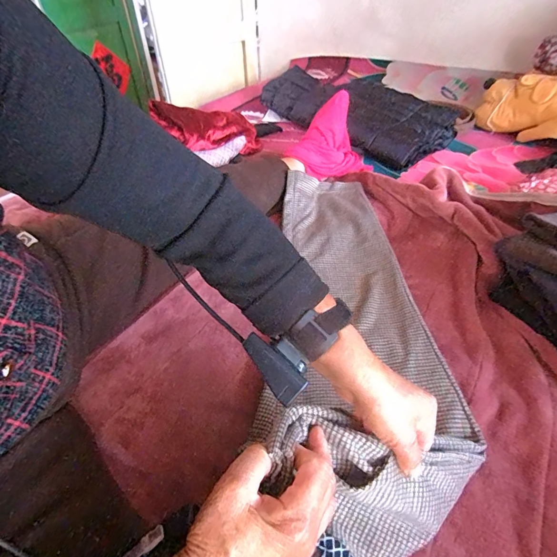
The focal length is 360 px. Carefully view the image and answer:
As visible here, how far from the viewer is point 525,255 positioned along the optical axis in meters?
0.538

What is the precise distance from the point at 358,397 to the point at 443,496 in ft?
0.538

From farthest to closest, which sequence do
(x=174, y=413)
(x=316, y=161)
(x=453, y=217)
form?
(x=316, y=161) > (x=453, y=217) > (x=174, y=413)

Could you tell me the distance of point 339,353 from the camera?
1.006 feet

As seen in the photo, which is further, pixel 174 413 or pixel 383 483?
pixel 174 413

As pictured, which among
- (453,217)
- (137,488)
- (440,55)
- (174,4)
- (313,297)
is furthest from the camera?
(174,4)

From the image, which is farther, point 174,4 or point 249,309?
point 174,4

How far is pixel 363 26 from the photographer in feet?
4.779

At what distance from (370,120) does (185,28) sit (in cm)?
107.4

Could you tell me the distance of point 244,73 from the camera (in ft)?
5.824

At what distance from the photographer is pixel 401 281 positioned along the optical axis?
615 mm

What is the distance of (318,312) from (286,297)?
3.1 centimetres

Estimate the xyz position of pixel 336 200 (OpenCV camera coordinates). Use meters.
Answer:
(0.129, -0.172, 0.799)

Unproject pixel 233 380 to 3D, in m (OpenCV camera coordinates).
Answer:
(-0.065, 0.145, 0.517)

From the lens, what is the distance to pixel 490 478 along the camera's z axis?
416 mm

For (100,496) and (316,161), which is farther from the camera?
(316,161)

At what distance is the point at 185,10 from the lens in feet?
5.068

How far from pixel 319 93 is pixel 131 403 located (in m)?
1.063

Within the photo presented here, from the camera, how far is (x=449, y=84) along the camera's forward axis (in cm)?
132.2

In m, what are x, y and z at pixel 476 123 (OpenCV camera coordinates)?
(0.634, -0.496, 1.159)

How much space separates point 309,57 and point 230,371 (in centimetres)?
158.5

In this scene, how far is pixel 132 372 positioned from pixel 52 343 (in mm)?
172

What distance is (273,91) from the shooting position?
1238 millimetres
